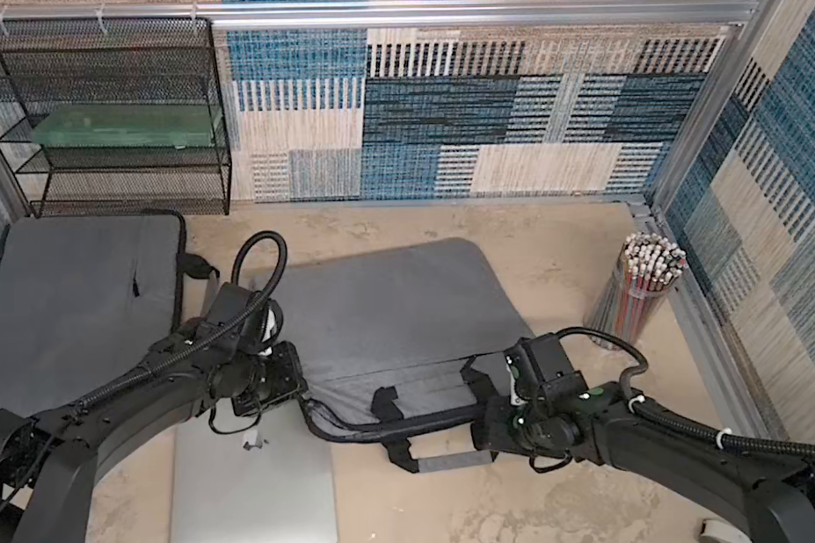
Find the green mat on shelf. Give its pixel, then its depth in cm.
(62, 124), 100.7 cm
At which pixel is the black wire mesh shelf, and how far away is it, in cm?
(92, 119), 99.7 cm
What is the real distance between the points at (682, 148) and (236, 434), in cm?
91.9
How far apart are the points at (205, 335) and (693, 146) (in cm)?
93.1
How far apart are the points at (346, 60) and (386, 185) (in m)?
0.280
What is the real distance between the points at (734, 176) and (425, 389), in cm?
61.1
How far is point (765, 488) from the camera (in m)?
0.468
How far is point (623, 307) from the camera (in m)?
0.966
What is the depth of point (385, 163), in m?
1.209
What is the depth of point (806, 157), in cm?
90.1
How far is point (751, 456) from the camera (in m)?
0.515
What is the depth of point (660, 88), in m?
1.098
